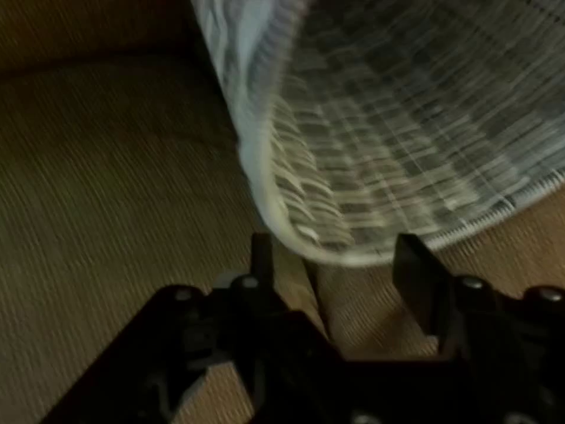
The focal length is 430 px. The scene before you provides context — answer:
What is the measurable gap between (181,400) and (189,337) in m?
0.02

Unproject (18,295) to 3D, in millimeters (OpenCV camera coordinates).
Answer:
(-149, 47, 235)

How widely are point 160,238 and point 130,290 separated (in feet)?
0.13

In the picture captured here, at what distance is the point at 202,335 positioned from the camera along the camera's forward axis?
113mm

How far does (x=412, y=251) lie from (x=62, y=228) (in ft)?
0.70

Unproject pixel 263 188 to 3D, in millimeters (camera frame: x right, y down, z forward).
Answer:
(-5, -6, 107)

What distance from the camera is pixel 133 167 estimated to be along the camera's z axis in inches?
11.61

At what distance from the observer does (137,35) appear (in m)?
0.36

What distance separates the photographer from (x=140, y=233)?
10.58 inches

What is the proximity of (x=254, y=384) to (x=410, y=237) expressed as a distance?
0.272 ft

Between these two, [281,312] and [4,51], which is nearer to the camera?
[281,312]

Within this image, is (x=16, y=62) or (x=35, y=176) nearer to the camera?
(x=35, y=176)

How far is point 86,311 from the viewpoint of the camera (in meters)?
0.24

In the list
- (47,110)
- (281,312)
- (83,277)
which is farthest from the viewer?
(47,110)

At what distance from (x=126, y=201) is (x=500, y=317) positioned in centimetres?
24.0

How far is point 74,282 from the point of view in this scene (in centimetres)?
24.2

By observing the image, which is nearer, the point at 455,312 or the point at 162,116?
the point at 455,312

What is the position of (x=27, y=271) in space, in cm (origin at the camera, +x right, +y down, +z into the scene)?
(-14.7, 3.5, 24.1)

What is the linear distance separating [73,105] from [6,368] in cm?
19.0

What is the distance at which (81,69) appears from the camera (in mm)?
340

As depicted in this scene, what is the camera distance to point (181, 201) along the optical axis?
285 millimetres

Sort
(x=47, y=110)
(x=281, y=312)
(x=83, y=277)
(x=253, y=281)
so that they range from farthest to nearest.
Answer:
(x=47, y=110), (x=83, y=277), (x=253, y=281), (x=281, y=312)

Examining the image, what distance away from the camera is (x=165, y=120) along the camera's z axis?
1.061 ft
